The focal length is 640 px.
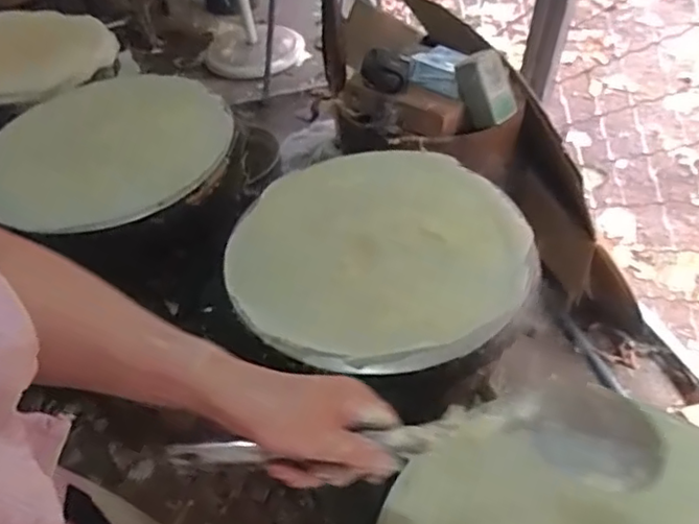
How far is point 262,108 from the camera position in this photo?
257.0cm

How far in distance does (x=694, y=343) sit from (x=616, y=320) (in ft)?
1.013

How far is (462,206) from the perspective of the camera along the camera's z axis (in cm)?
85.5

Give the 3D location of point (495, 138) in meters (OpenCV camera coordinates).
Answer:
(0.266, -0.225, 1.153)

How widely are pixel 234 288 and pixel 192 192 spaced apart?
0.213 metres

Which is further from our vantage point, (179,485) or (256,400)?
(179,485)

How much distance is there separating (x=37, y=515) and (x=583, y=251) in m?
1.161

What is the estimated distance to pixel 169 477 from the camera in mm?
1404

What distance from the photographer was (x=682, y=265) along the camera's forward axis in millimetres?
1888

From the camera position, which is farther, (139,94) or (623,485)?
(139,94)

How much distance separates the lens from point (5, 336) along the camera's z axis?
0.911 feet

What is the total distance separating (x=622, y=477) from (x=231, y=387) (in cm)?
28.9

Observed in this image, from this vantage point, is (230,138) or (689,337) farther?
(689,337)

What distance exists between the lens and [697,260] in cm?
187.3

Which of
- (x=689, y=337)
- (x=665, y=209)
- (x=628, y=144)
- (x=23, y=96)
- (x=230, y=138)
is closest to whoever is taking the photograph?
(x=230, y=138)

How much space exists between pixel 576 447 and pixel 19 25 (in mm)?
1357

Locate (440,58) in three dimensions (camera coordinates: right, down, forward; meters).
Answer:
(0.172, -0.384, 1.203)

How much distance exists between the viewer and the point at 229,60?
273.7 centimetres

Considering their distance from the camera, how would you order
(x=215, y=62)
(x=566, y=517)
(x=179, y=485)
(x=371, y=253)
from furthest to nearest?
(x=215, y=62), (x=179, y=485), (x=371, y=253), (x=566, y=517)

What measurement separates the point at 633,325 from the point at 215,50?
207.9cm

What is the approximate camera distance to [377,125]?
3.745 feet

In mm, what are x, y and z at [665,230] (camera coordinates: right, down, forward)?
(1007, -102, 2000)

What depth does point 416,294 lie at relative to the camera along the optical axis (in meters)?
0.748
